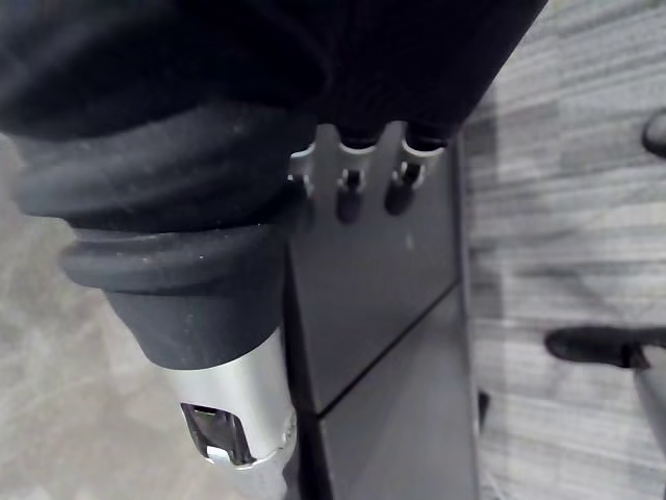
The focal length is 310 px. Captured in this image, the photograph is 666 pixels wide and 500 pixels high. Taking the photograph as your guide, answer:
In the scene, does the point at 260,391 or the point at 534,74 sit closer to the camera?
the point at 260,391

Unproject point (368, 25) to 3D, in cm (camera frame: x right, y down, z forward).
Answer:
(0.9, -4.9, 6.4)

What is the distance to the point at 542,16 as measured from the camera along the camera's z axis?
48.2cm

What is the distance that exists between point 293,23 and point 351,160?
0.109 m

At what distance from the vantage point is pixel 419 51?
7.3 centimetres

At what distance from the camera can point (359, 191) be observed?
0.181 m

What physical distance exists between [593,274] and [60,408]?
684 mm

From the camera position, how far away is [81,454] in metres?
0.146

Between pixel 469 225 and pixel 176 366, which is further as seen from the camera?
pixel 469 225

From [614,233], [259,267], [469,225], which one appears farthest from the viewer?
[469,225]

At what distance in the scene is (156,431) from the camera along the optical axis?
0.169 meters

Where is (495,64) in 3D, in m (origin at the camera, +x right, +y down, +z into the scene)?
(0.044, -0.051, 0.080)

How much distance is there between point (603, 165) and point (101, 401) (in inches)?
26.42

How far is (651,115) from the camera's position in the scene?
436mm

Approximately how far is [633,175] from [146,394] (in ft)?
2.182

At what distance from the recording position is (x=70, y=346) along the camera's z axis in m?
0.144

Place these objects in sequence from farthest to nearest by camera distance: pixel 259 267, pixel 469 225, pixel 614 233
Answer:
pixel 469 225 → pixel 614 233 → pixel 259 267

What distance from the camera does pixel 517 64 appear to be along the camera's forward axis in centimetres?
51.6

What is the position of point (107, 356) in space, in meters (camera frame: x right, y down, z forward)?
(-0.106, 0.046, 0.153)

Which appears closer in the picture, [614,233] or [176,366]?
[176,366]

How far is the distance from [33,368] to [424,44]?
0.187 m

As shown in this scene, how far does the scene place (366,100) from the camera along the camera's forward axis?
9.1 cm
